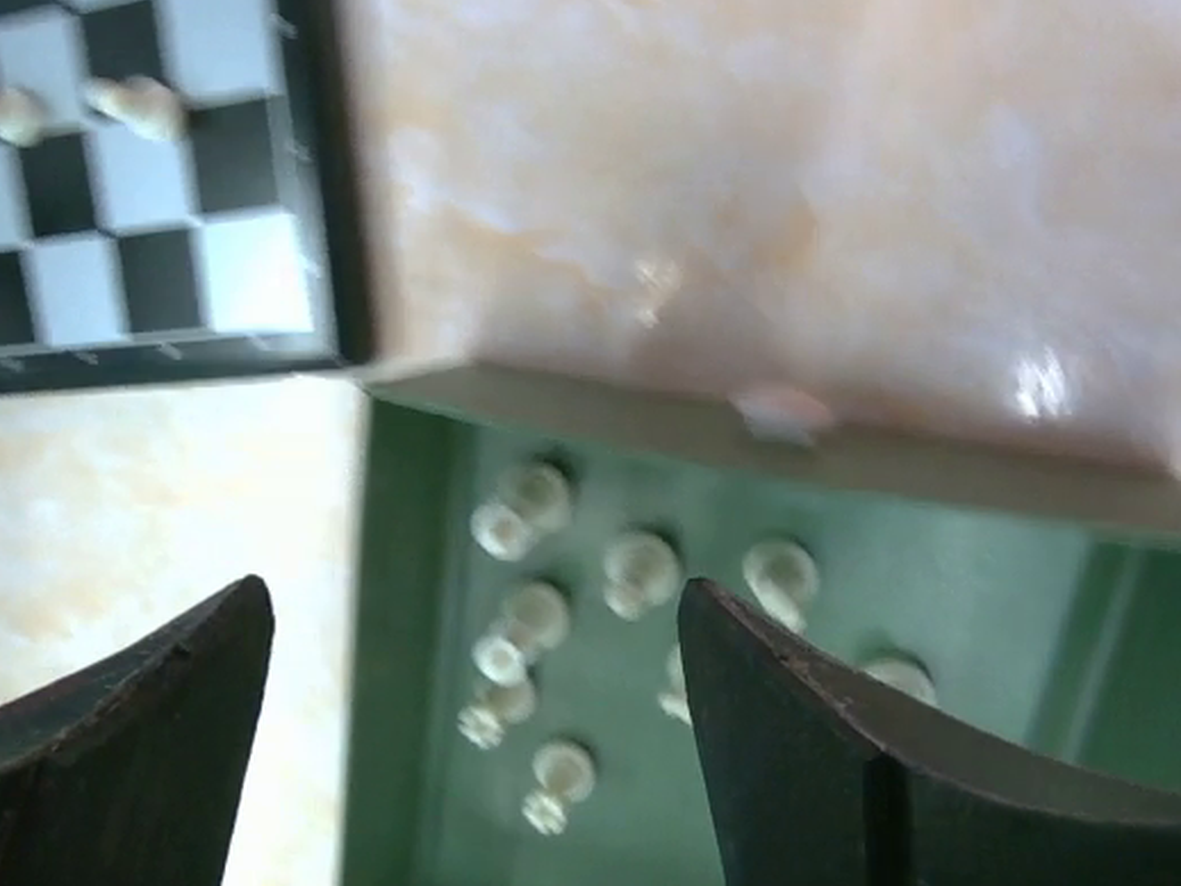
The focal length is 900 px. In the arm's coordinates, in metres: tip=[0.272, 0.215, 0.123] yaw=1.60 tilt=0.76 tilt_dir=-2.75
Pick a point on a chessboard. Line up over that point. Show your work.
Chessboard: at (96, 253)
Spot straight below the gripper: (605, 483)
Offset right in the picture ≈ -0.155 m
Offset up in the picture ≈ 0.064 m
Picture right, in the arm's axes = (cos(yaw), sin(yaw)) = (cos(1.60), sin(1.60)) = (-0.029, 1.000)
Picture up, in the arm's axes = (-sin(yaw), cos(yaw)) = (-1.000, -0.029)
Move = offset right × picture right + offset up × picture up = -0.155 × (-0.029, 1.000) + 0.064 × (-1.000, -0.029) = (-0.060, -0.157) m
Target = tip + move = (0.272, 0.215) + (-0.060, -0.157) = (0.212, 0.058) m
Distance to move = √((-0.060)² + (-0.157)²) = 0.168 m
Lined up before the move (within 0.02 m)? 0.168 ≥ 0.02, so no
